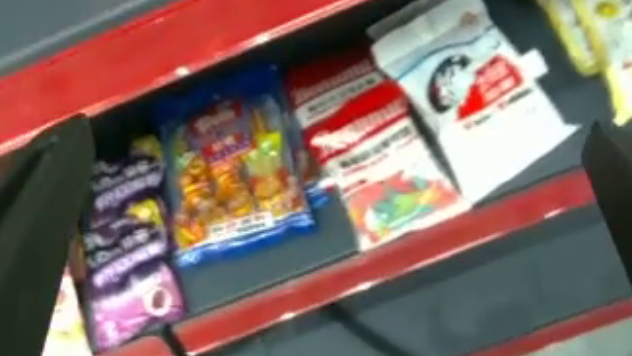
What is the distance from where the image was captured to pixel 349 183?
2.332 ft

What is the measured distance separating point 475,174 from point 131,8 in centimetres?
44.9

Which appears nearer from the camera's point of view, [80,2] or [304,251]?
[80,2]

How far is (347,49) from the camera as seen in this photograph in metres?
0.817

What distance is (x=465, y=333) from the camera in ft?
3.392

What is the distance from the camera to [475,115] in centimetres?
70.3

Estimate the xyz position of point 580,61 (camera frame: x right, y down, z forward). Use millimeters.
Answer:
(297, -131, 731)

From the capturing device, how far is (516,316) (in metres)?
1.030

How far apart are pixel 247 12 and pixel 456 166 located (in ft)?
1.328

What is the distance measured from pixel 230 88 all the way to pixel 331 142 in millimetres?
166

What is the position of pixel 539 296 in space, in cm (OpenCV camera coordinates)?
(35.4, 19.0, 103.4)

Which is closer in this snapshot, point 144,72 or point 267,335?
point 144,72

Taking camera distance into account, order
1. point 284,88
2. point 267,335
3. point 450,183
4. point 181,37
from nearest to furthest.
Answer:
point 181,37 < point 450,183 < point 284,88 < point 267,335

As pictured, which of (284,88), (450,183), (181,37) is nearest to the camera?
(181,37)

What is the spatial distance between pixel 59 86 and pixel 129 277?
42.0 centimetres

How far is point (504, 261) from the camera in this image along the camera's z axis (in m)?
1.066

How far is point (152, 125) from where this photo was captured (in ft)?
2.748

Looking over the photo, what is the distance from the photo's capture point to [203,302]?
71.8 centimetres

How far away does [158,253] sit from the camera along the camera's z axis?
0.748 m

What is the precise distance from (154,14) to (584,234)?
89.7 centimetres

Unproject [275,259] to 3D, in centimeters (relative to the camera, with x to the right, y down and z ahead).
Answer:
(-4.7, 9.2, 71.6)

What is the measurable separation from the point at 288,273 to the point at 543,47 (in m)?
0.397
